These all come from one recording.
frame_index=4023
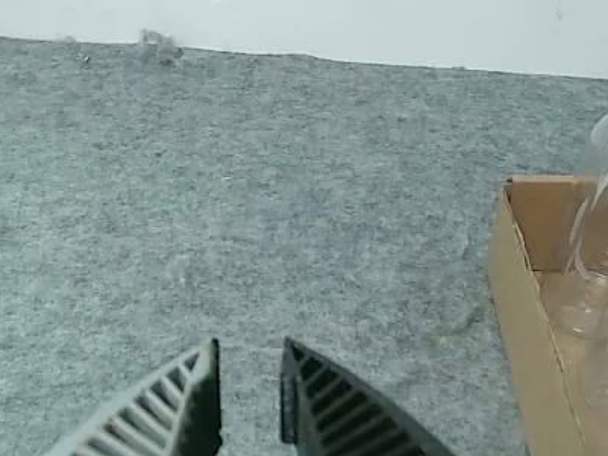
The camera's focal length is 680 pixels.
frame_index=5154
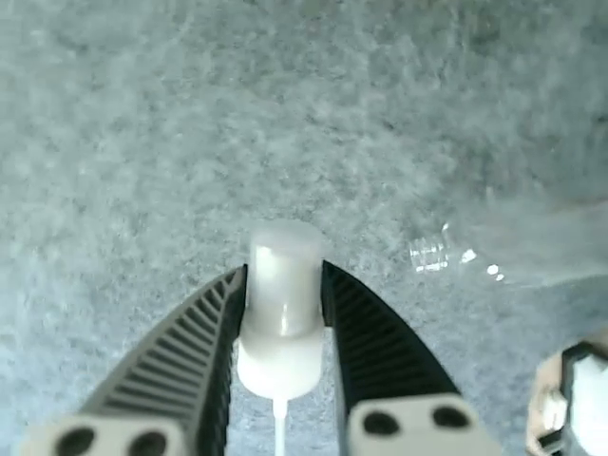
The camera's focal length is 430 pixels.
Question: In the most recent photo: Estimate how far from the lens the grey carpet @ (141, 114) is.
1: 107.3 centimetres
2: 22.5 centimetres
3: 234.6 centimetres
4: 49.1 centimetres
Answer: 2

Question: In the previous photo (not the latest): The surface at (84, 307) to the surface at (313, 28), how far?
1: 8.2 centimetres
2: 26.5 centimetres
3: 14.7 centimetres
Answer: 2

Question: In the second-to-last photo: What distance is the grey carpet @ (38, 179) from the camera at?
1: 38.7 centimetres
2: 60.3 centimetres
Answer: 1

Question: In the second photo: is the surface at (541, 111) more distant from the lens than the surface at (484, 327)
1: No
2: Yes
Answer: 1

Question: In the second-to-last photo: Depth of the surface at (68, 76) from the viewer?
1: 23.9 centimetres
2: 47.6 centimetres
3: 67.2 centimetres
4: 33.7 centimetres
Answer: 2

